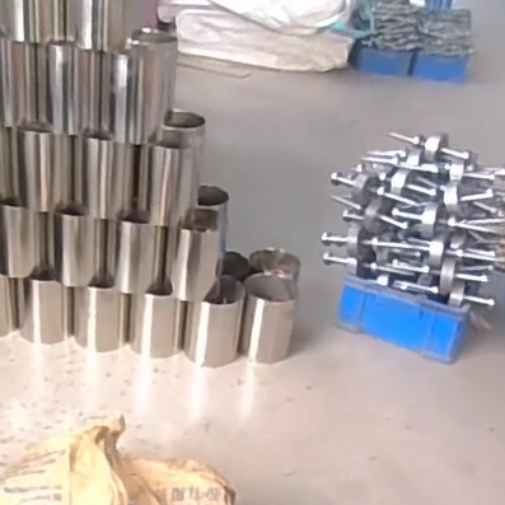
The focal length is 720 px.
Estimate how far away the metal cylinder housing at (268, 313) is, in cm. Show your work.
Opposite edges: (270, 272), (265, 364)
Actual size ≈ 20.1 cm
Size in pixels = sqrt((270 - 265)^2 + (364 - 272)^2) = 92 px
Depth = focal length * actual size / size in pixels = 720 * 20.1 / 92 = 157.3 cm
